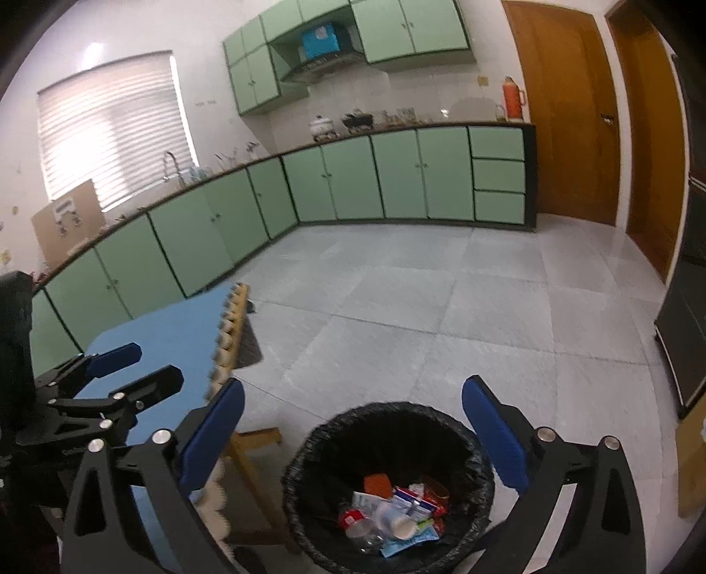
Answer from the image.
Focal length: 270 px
Operator: Give me the range from the camera to the surface at [358, 311]. A rough figure will do.
Robot: The surface at [358, 311] sits 1.26 metres from the camera.
Operator: Is the camera more than 3 metres away from the surface at [163, 165]? True or false?
Robot: false
Operator: What depth does the camera see the surface at [485, 398] at? A rough figure will do.
Robot: Looking through the camera, the surface at [485, 398] is about 0.09 metres away.
